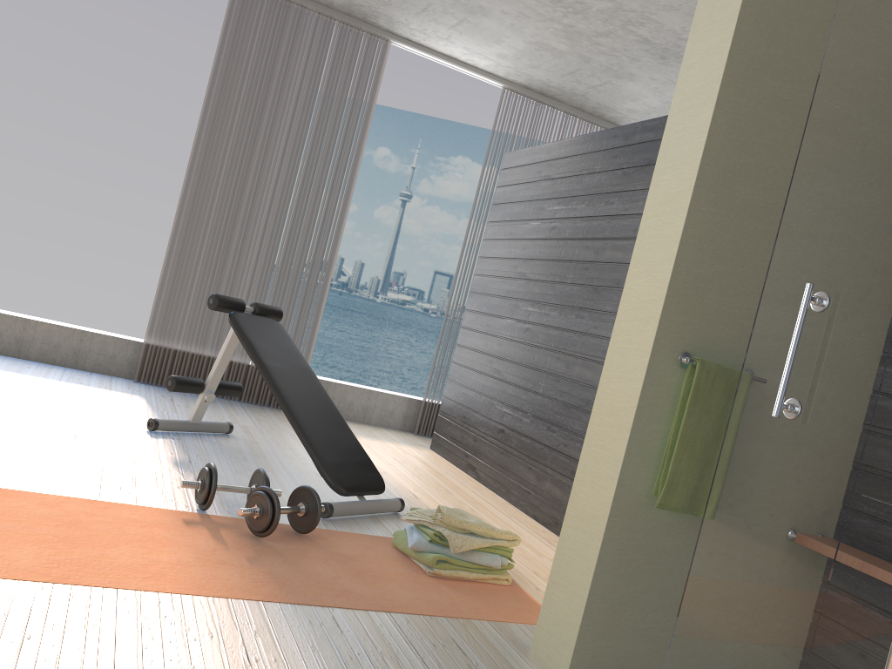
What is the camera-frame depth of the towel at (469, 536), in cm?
298.3
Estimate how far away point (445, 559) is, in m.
2.90
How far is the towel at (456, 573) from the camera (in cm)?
294.4
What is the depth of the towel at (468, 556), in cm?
296.6
